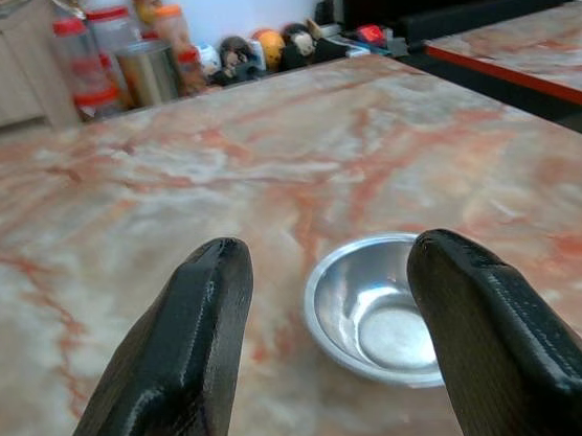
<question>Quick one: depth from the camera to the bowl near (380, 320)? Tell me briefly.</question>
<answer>Estimated at 29.5 cm.</answer>
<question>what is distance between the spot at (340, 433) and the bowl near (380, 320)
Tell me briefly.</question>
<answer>My estimate is 8.0 cm.</answer>
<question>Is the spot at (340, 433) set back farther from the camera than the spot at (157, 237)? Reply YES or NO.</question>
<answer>NO</answer>
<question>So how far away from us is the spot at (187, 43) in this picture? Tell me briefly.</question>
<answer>Somewhere near 124.7 cm.</answer>
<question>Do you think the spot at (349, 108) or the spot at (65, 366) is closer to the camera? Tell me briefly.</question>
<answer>The spot at (65, 366) is closest.</answer>
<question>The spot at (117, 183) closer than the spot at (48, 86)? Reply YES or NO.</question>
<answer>YES</answer>
